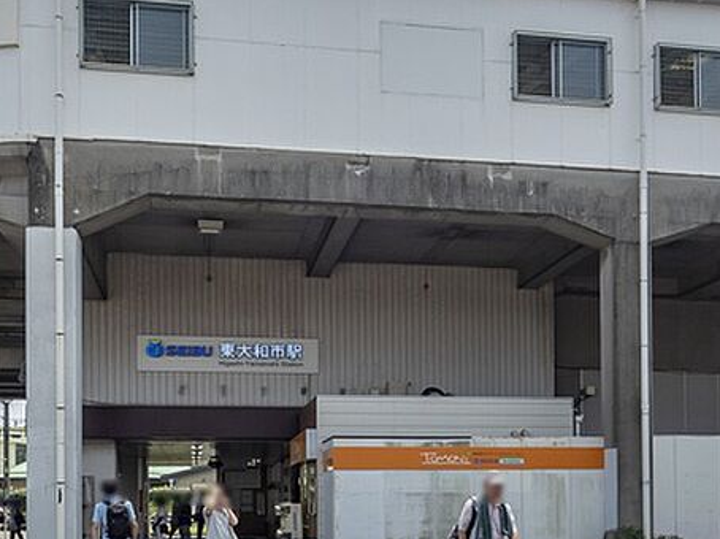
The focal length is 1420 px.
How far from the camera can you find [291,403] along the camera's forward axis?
27.0 meters

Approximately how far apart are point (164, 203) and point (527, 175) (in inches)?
220

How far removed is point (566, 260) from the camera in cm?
2581

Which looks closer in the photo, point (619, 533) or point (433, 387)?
point (619, 533)

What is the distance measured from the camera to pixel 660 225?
22.2m

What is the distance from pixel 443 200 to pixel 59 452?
22.1 ft

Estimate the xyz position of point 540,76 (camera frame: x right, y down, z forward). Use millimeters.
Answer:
(2795, -2996, 22139)

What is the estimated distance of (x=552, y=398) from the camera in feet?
86.8

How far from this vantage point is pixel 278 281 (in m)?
27.0

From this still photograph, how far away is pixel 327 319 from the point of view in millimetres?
27216

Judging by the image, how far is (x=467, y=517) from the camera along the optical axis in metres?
12.5

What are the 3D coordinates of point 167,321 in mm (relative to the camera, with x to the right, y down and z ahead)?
(-3613, 967, 26442)

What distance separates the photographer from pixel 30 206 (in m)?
19.6

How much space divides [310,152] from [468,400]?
613 centimetres

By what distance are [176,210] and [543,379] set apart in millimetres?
10240

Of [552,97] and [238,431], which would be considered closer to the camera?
[552,97]

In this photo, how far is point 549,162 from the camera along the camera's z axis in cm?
2185

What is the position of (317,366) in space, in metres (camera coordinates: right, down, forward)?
(-0.80, 1.86, 26.99)

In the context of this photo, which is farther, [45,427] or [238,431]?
[238,431]

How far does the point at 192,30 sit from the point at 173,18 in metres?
0.33

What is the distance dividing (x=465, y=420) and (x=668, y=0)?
25.6 feet
